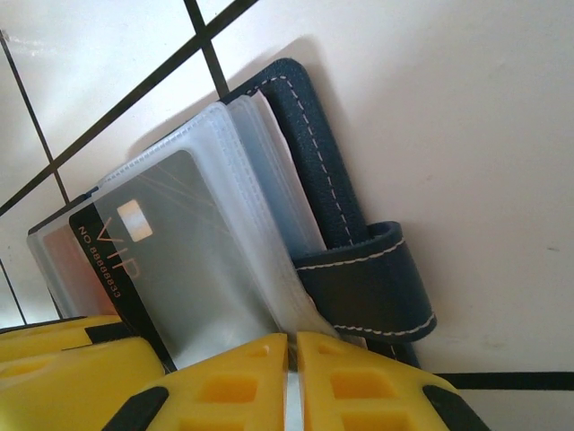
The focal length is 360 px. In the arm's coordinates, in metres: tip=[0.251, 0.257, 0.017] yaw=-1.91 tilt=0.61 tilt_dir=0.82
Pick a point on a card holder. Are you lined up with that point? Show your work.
Card holder: pixel (300, 135)
Spot straight below the gripper: (307, 337)
Offset right in the image ≈ 0.003 m
Offset up in the image ≈ 0.055 m
Image right, in the arm's axes = (cos(yaw), sin(yaw)) = (cos(-1.91), sin(-1.91)) = (-0.333, -0.943)
Image up, in the arm's axes = (-sin(yaw), cos(yaw)) = (0.943, -0.333)
Move = offset right × image right + offset up × image up = 0.003 × (-0.333, -0.943) + 0.055 × (0.943, -0.333) = (0.051, -0.021) m
New position = tip + move = (0.251, 0.257) + (0.051, -0.021) = (0.302, 0.236) m
Distance to move = √(0.051² + (-0.021)²) = 0.055 m
Lined up (within 0.02 m)? 0.055 ≥ 0.02, so no
